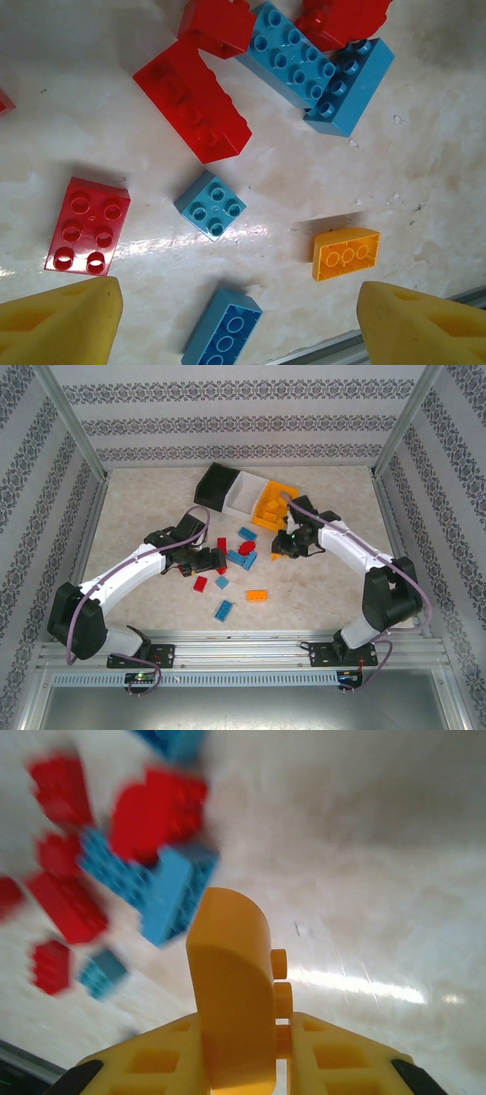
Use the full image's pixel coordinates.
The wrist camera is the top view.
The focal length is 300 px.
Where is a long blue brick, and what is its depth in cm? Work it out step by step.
Pixel: (222, 332)
Edges: (199, 321), (243, 346)
Apparent size = sqrt((243 - 199)**2 + (346 - 321)**2) = 51 px
Physical size ~ 3.7 cm
Depth = focal length * physical size / apparent size = 300 * 3.7 / 51 = 21.8 cm
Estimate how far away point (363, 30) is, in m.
0.183
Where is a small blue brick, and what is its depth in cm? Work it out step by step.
Pixel: (210, 205)
Edges: (191, 187), (229, 225)
Apparent size = sqrt((229 - 191)**2 + (225 - 187)**2) = 54 px
Physical size ~ 3.4 cm
Depth = focal length * physical size / apparent size = 300 * 3.4 / 54 = 18.9 cm
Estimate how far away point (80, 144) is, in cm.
16.4
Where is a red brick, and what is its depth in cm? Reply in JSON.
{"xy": [87, 226], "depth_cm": 15.7}
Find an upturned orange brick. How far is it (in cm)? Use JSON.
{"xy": [345, 254], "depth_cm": 24.6}
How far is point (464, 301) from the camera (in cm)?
39.1
